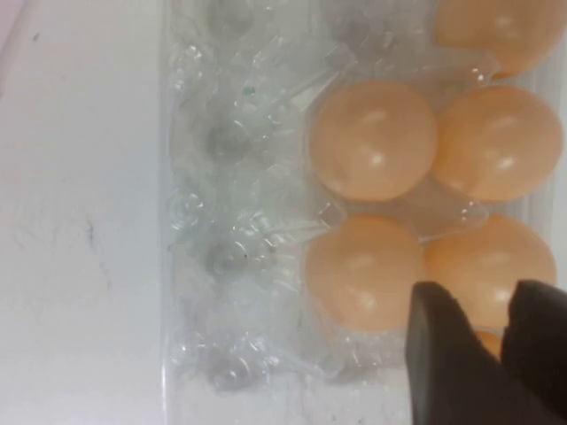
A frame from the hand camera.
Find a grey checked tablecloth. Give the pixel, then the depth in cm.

I can't see the grey checked tablecloth here.

What's the as-the-crow-flies distance from pixel (313, 52) to pixel (552, 338)?

15.8 cm

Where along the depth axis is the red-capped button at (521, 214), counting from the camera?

This image doesn't seem to have a red-capped button in it.

Where in the image do you see the egg box, and how far from the camera (in cm)?

(230, 177), 22.9 cm

